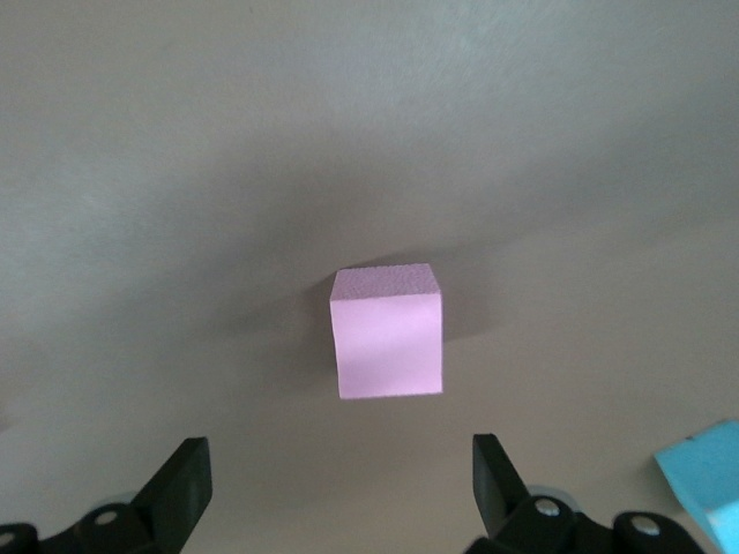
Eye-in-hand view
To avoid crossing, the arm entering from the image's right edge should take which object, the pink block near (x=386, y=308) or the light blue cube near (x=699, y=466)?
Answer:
the light blue cube
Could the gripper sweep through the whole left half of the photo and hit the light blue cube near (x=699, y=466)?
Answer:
no
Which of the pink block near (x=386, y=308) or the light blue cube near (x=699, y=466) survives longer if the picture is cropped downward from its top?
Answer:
the light blue cube
